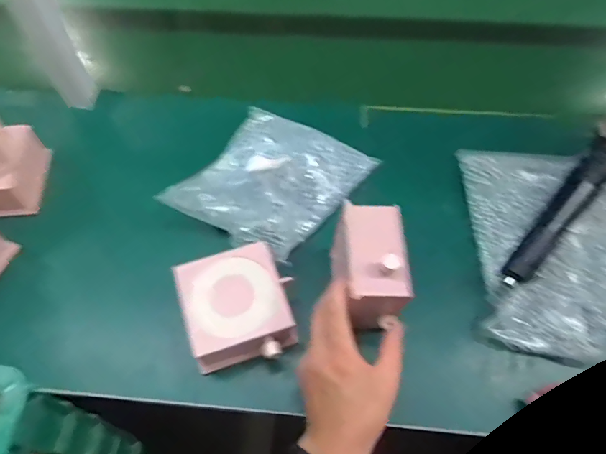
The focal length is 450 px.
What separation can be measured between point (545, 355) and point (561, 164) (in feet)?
0.801

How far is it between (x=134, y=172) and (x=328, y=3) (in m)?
0.545

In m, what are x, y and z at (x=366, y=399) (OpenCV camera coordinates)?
(0.054, 0.149, 0.392)

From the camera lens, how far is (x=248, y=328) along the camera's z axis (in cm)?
45.3

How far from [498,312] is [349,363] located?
8.43 inches

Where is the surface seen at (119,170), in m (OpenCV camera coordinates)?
(-0.249, -0.076, 0.605)

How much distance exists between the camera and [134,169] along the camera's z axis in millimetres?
610

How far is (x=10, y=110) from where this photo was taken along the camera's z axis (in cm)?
67.0

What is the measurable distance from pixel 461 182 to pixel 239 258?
0.312 meters

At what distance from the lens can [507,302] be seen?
0.513 metres

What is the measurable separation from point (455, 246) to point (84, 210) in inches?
18.90

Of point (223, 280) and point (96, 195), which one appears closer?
point (223, 280)

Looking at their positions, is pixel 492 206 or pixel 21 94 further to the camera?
pixel 21 94

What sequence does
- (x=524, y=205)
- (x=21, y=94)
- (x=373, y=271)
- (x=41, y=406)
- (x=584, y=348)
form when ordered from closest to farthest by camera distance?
(x=41, y=406), (x=373, y=271), (x=584, y=348), (x=524, y=205), (x=21, y=94)

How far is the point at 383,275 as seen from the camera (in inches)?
16.71

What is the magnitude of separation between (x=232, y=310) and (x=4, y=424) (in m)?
0.212

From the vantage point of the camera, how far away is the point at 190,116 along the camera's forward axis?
658 millimetres

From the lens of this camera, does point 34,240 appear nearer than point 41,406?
No

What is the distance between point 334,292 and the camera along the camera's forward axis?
1.388 feet

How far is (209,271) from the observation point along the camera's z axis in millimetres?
479

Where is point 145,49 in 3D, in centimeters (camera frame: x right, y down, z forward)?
(-27.4, -30.8, 77.7)

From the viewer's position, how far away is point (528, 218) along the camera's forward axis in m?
0.546

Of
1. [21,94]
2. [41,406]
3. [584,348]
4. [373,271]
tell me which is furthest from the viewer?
[21,94]
